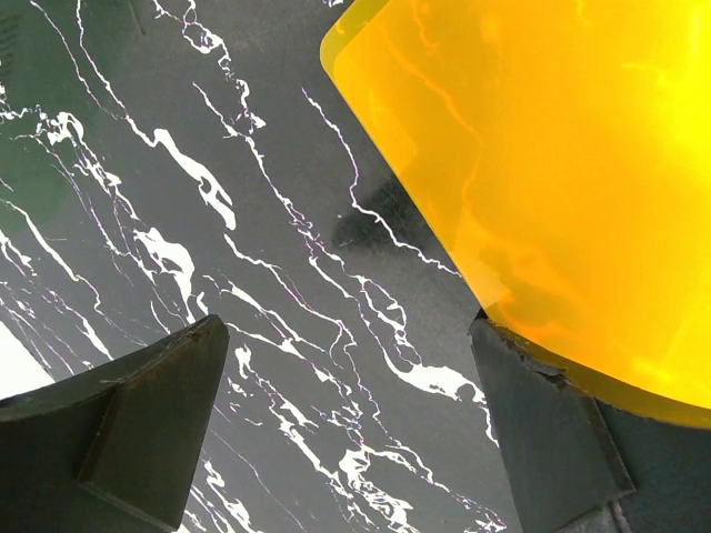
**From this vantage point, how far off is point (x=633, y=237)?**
Roughly 117 millimeters

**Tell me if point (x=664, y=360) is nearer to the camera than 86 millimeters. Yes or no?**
No

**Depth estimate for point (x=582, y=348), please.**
Roughly 138 millimeters

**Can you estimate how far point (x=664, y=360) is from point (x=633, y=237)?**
Roughly 41 millimeters

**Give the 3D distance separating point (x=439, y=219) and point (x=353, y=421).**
Roughly 113 millimeters

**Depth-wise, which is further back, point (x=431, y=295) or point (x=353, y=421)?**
Point (x=353, y=421)

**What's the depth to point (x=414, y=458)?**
Roughly 197 millimeters

